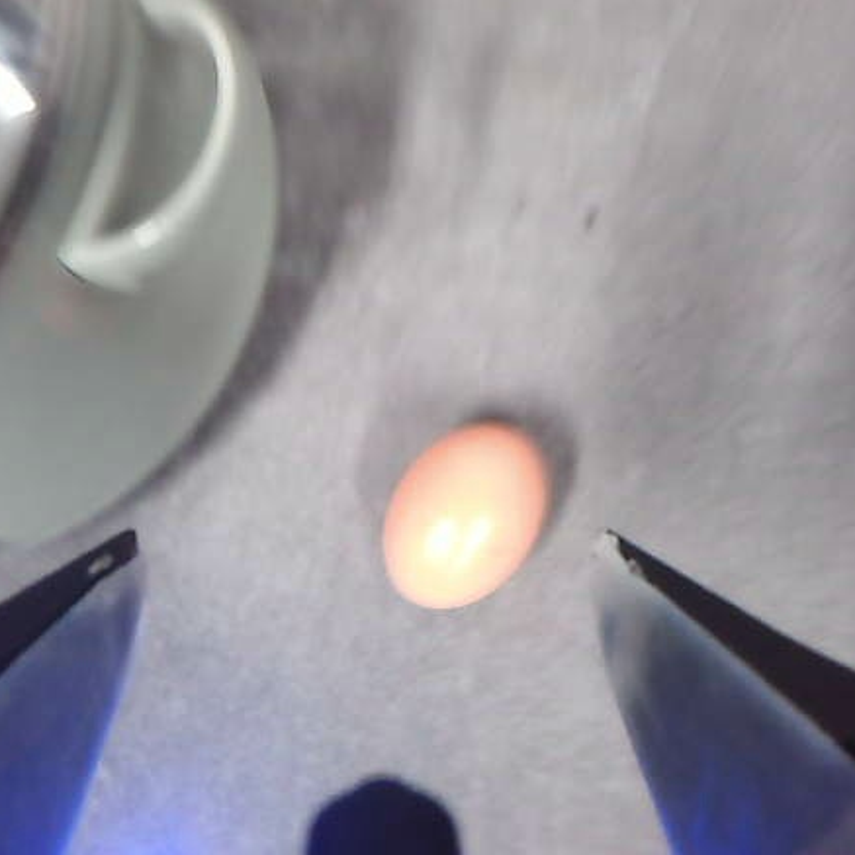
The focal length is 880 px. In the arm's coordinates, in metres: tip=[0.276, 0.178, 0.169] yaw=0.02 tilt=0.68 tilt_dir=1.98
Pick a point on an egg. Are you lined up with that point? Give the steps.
Egg: pixel (468, 507)
Where the gripper would land if it went straight down: (511, 585)
Offset right in the image: about -0.007 m
Offset up in the image: about 0.020 m
Image right, in the arm's axes = (cos(yaw), sin(yaw)) = (cos(0.02), sin(0.02)) = (1.000, 0.020)
Image up, in the arm's axes = (-sin(yaw), cos(yaw)) = (-0.020, 1.000)
Move = offset right * image right + offset up * image up = -0.007 * (1.000, 0.020) + 0.020 * (-0.020, 1.000) = (-0.007, 0.020) m
New position = tip + move = (0.276, 0.178) + (-0.007, 0.020) = (0.269, 0.198) m
Length of the move = sqrt((-0.007)^2 + 0.020^2) = 0.021 m
Lined up (within 0.02 m)? 0.021 >= 0.02, so no
